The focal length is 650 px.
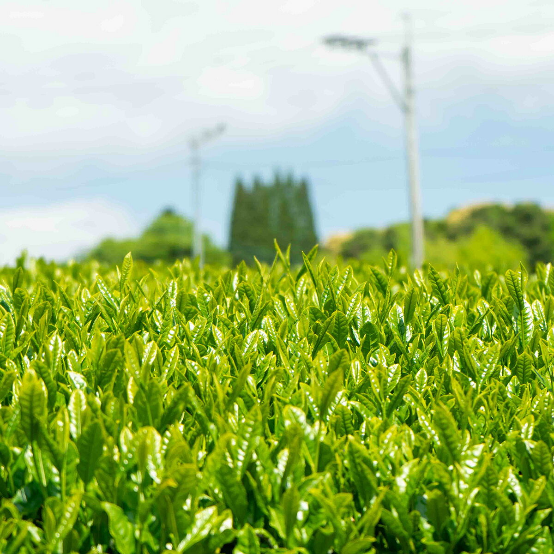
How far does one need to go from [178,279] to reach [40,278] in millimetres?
1181

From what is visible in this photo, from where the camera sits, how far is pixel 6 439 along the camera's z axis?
1845 mm

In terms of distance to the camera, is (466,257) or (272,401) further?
(466,257)

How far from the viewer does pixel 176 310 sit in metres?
2.77

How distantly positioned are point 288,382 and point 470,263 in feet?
13.9

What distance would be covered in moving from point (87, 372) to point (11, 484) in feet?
1.71

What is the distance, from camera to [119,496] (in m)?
1.68

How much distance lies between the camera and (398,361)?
2498 millimetres

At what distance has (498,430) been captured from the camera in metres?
2.03

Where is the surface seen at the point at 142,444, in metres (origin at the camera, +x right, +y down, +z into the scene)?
(-0.34, 0.43, 1.64)

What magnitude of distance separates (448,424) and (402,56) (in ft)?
73.5

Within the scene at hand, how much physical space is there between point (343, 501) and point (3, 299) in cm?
218

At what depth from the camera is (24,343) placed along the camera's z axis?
2494 millimetres

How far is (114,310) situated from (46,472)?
4.10ft

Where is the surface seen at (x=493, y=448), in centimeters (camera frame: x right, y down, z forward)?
(65, 52, 194)

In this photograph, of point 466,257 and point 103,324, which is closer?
point 103,324

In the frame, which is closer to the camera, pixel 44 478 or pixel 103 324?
pixel 44 478

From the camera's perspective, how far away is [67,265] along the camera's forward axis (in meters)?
6.08

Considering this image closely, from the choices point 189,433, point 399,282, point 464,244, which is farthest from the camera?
point 464,244

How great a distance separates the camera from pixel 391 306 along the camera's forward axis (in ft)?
9.52

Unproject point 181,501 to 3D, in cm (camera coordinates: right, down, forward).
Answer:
(-23, 55, 159)

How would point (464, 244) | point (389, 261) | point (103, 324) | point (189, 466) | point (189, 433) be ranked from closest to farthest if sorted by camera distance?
1. point (189, 466)
2. point (189, 433)
3. point (103, 324)
4. point (389, 261)
5. point (464, 244)

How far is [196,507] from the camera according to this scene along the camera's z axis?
64.6 inches
